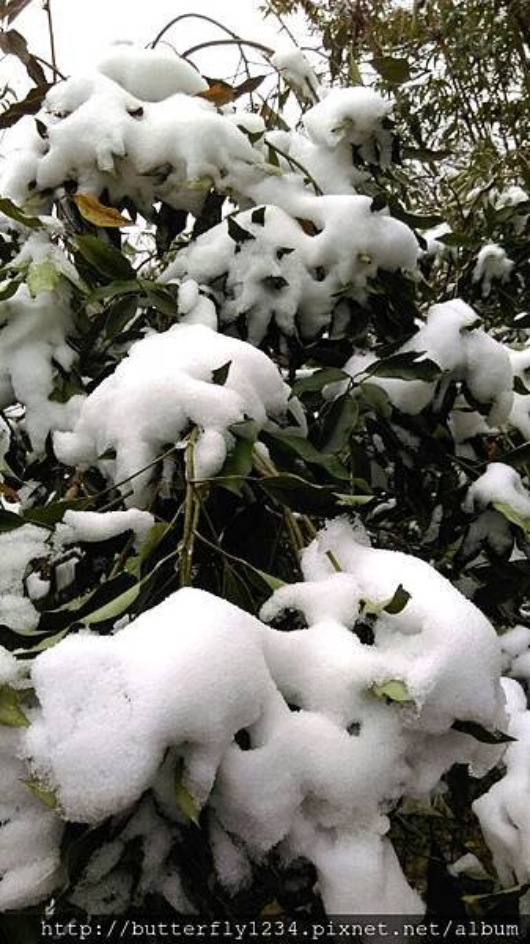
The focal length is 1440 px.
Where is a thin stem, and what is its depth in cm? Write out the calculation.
Pixel: (189, 513)
Endpoints: (186, 586), (194, 430)
Apparent size = √((194 - 186)² + (586 - 430)²) = 156 px
Actual size ≈ 16.8 cm
Distance from the camera = focal length · actual size / apparent size = 1440 · 16.8 / 156 = 155.1 cm
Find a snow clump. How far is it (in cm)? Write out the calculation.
Pixel: (173, 406)
Endpoints: (57, 450), (274, 368)
Apparent size = √((274 - 57)² + (450 - 368)²) = 232 px
Actual size ≈ 27.5 cm
Distance from the camera = focal length · actual size / apparent size = 1440 · 27.5 / 232 = 170.7 cm
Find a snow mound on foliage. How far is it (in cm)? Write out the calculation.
Pixel: (279, 715)
Endpoints: (24, 738), (500, 696)
Apparent size = √((500 - 24)² + (738 - 696)²) = 478 px
Actual size ≈ 47.3 cm
Distance from the camera = focal length · actual size / apparent size = 1440 · 47.3 / 478 = 142.5 cm
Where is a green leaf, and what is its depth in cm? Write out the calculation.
Pixel: (307, 453)
Endpoints: (268, 433), (348, 474)
Apparent size = √((348 - 268)² + (474 - 433)²) = 90 px
Actual size ≈ 10.6 cm
Distance from the camera = focal length · actual size / apparent size = 1440 · 10.6 / 90 = 169.6 cm
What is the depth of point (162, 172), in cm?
210.0
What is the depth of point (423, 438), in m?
2.022
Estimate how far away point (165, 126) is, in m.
2.082
